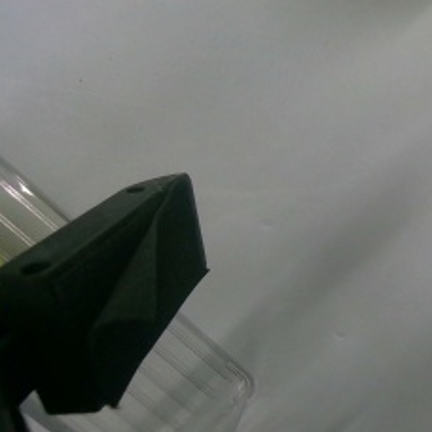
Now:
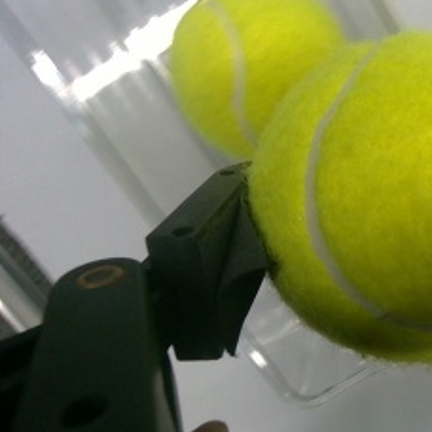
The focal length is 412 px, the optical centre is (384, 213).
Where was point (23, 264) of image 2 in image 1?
out of view
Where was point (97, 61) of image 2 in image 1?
out of view
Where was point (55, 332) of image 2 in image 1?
on the gripper
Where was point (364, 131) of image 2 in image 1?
out of view
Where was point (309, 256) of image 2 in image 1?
out of view
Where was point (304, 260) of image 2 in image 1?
out of view
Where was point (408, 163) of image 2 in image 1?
out of view
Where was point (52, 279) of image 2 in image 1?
out of view
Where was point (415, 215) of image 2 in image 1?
out of view
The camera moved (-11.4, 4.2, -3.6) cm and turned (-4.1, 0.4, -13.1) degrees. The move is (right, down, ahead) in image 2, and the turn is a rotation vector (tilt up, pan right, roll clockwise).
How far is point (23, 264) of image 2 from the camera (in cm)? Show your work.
Same point in image 1: out of view, so can't triangulate
Depth by eye ≈ 19.8 cm
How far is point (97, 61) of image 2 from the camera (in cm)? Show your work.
Same point in image 1: out of view, so can't triangulate
Depth by eye ≈ 18.4 cm
